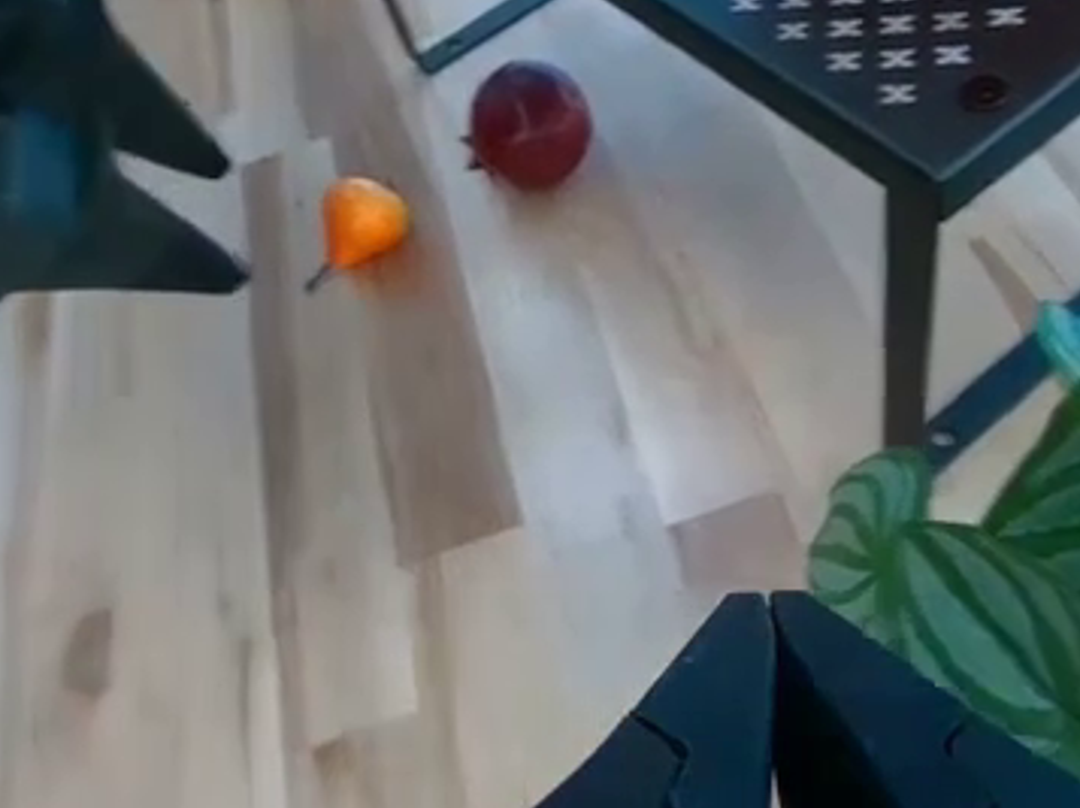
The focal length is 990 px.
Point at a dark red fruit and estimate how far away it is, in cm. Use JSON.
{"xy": [530, 122], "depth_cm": 37.6}
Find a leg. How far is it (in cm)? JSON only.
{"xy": [915, 216], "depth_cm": 20.3}
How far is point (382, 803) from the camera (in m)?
0.285
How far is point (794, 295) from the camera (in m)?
0.355
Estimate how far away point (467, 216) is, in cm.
40.4
